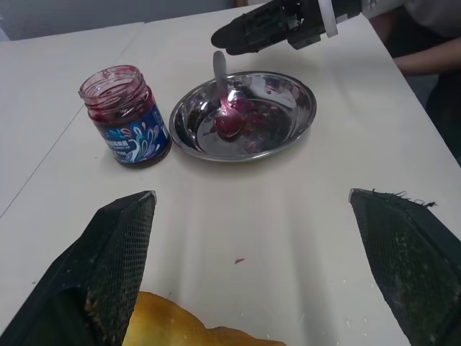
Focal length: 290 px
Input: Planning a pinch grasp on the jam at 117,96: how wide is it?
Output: about 5.2 cm
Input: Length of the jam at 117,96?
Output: about 8.8 cm
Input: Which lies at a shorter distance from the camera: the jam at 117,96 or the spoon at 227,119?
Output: the jam
